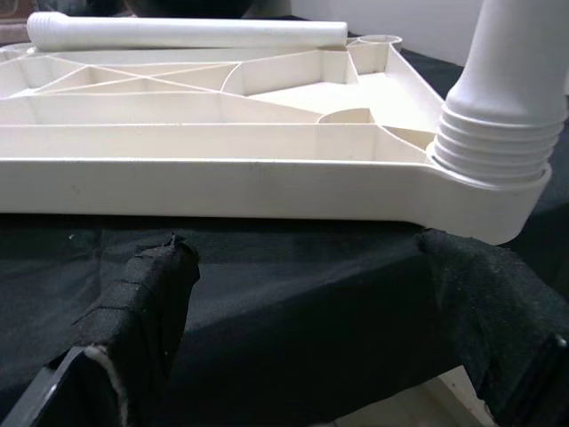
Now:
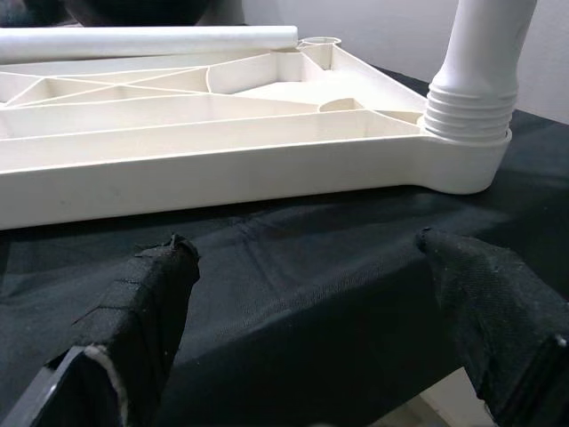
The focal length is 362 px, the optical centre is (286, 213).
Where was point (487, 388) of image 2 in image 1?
on the gripper
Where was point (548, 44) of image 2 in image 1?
out of view
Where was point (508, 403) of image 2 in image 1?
on the gripper
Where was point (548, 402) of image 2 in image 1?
on the gripper
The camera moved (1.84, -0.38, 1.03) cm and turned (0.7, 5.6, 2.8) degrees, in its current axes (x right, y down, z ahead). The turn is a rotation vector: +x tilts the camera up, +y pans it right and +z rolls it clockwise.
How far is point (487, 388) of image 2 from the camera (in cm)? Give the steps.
In image 1: it moves with the camera, so can't triangulate
Estimated depth ~ 7.0 cm
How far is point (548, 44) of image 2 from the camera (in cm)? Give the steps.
In image 1: out of view, so can't triangulate
Estimated depth ~ 44.3 cm
